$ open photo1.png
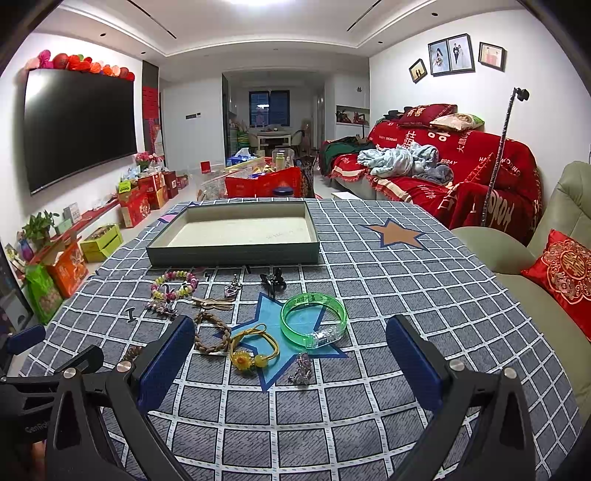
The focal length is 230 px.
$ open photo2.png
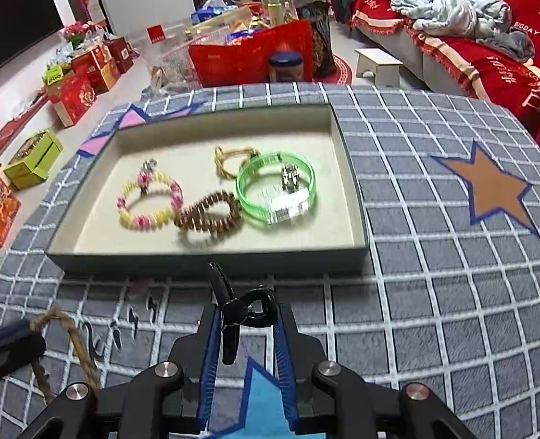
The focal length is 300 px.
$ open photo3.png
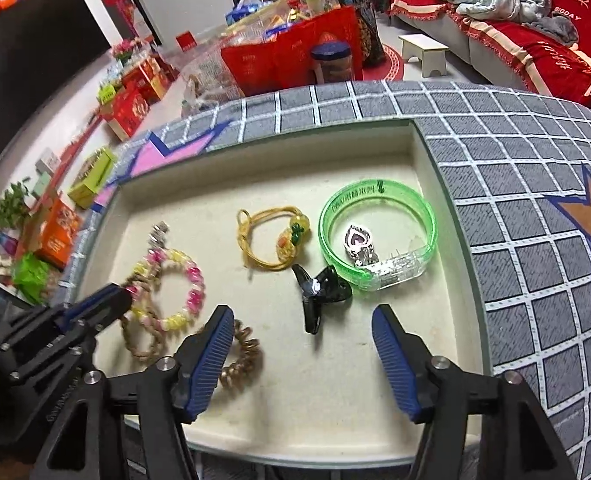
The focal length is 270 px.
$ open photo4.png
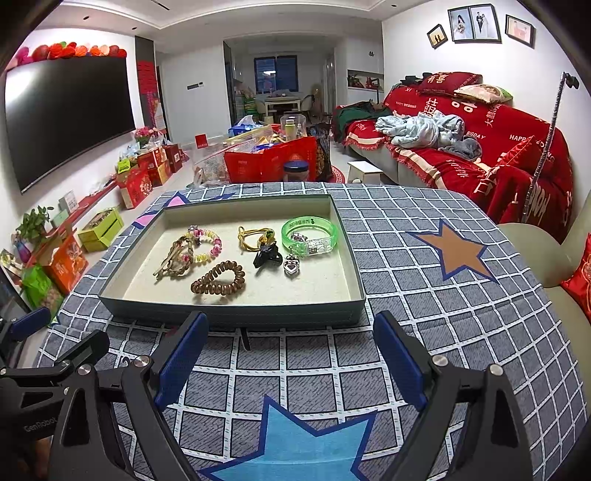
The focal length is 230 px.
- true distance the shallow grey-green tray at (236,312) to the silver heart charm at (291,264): 97 mm.
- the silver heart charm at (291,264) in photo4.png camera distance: 264 mm.
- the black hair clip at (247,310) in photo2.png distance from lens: 118 mm.
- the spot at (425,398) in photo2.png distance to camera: 63 mm.
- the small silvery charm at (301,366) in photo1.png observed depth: 198 mm.
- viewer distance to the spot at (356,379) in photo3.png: 129 mm.
